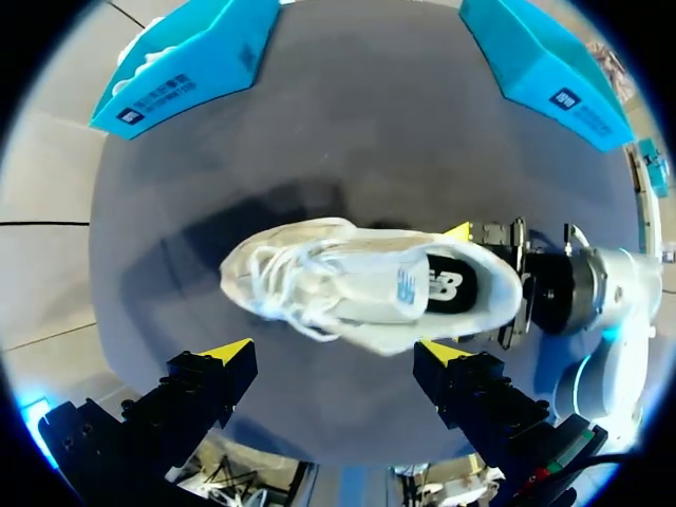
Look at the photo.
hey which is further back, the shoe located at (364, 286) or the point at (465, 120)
point at (465, 120)
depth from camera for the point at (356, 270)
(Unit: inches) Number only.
6.5
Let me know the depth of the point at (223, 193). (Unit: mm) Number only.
269
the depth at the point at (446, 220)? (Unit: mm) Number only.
238
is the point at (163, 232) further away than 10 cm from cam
Yes.
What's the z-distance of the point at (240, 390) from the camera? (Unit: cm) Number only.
8.1
